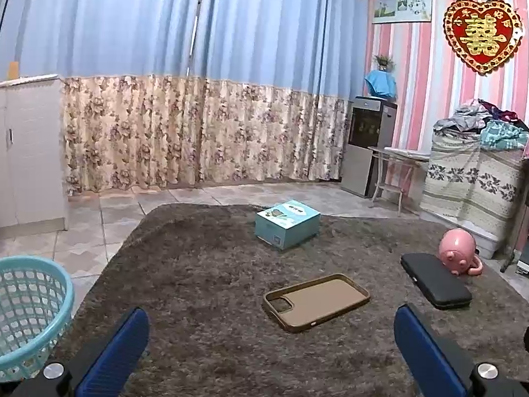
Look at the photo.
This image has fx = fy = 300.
### If the robot was trying to centre the pink pig-shaped mug, did its aim overshoot to the left? Format: JSON
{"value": "yes"}

### To set a cup down right next to the pink pig-shaped mug, which side of the image should it go on, left or right? Format: JSON
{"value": "right"}

### To bring the camera into contact with one of the covered chest or the pink pig-shaped mug, which needs more travel? Format: JSON
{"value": "the covered chest"}

